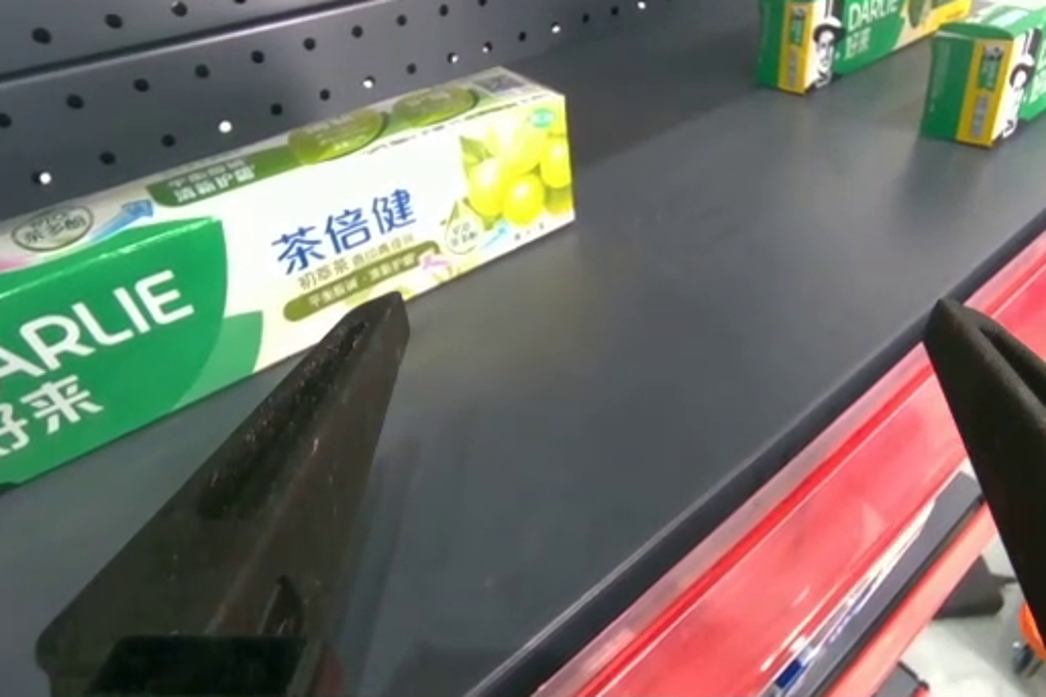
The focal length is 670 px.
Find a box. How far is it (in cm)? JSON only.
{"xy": [145, 290], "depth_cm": 18.0}
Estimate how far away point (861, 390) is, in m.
0.197
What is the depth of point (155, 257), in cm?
17.7
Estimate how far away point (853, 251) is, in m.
0.245
